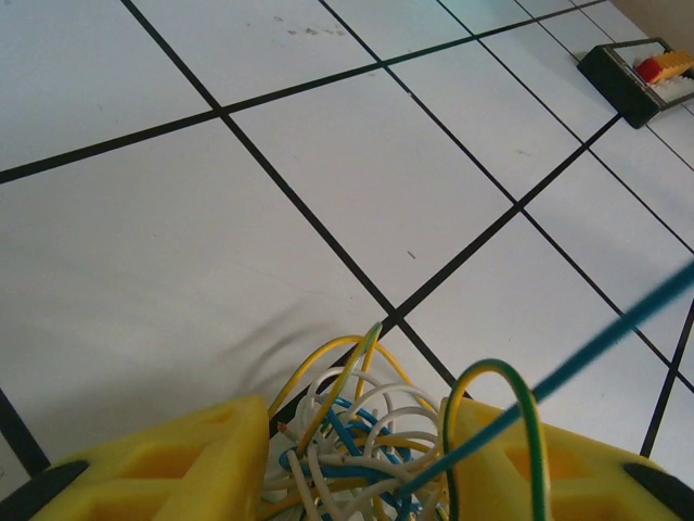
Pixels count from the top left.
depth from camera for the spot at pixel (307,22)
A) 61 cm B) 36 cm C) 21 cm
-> C)
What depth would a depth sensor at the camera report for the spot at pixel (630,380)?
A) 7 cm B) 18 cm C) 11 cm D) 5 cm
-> B)
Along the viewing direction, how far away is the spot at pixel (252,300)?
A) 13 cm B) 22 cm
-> A)
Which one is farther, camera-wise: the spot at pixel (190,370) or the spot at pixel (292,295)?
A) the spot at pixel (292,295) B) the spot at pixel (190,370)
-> A)
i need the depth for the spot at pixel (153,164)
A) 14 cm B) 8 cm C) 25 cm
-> A)
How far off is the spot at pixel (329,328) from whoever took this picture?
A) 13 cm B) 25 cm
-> A)
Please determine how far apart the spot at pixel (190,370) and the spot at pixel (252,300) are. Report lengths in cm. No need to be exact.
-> 3 cm.
